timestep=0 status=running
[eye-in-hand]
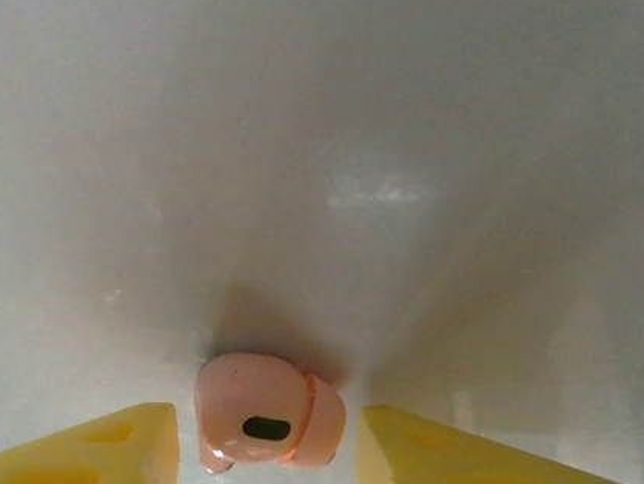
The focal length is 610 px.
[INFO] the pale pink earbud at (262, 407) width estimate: 0.021 metres
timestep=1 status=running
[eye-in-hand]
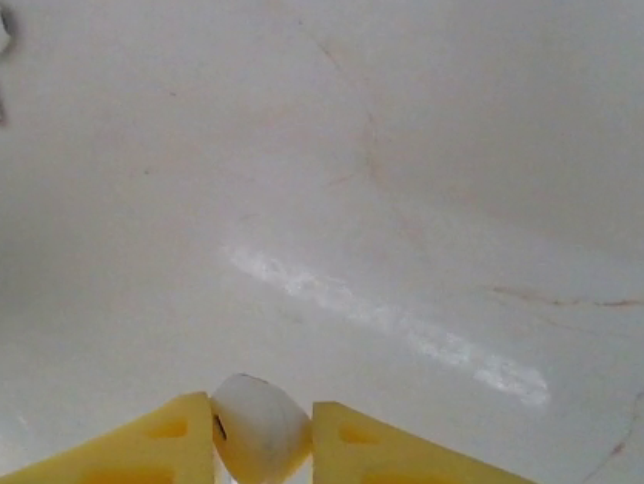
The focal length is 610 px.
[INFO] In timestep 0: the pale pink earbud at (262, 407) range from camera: 0.082 metres
